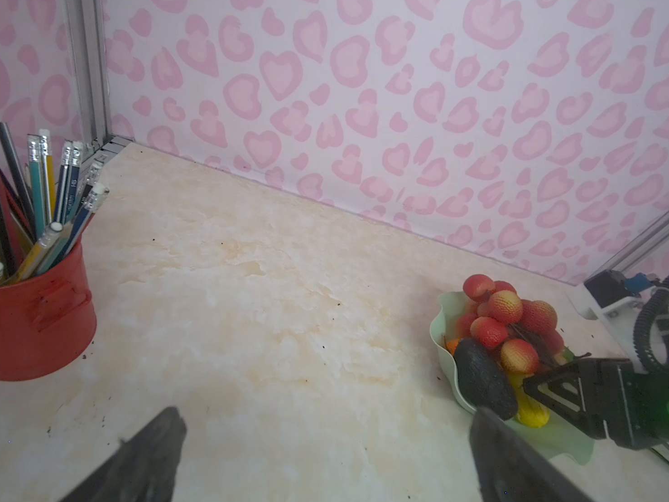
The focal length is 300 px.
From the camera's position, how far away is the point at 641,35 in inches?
20.30

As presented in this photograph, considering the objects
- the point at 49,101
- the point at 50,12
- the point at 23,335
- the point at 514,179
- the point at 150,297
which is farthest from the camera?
the point at 514,179

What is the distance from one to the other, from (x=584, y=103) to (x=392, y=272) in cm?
45.8

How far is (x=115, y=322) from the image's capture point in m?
0.318

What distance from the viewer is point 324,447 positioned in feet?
1.015

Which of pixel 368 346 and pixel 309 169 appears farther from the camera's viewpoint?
pixel 309 169

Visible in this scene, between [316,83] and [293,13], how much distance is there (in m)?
0.100

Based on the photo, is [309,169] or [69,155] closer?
[69,155]

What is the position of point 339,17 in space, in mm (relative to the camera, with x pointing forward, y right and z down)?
(484, 8, -346)

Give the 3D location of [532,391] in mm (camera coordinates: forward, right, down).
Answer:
(353, 224, 149)

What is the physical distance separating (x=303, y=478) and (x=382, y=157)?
0.520m

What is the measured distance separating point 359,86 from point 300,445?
0.520 m

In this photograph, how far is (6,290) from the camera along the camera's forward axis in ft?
0.644

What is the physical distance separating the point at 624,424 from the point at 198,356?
0.399 meters

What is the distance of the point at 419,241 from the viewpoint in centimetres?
67.3

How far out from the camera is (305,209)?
600 millimetres

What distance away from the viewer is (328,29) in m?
0.491

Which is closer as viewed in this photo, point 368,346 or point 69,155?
point 69,155

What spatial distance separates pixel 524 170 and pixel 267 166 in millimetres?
536

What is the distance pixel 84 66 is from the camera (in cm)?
47.7

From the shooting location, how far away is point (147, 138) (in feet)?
1.905

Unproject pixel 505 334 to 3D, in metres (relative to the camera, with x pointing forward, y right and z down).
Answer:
(0.390, 0.214, 0.098)

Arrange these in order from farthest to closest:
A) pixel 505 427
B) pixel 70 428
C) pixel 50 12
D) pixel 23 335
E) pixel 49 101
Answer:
1. pixel 49 101
2. pixel 50 12
3. pixel 70 428
4. pixel 23 335
5. pixel 505 427
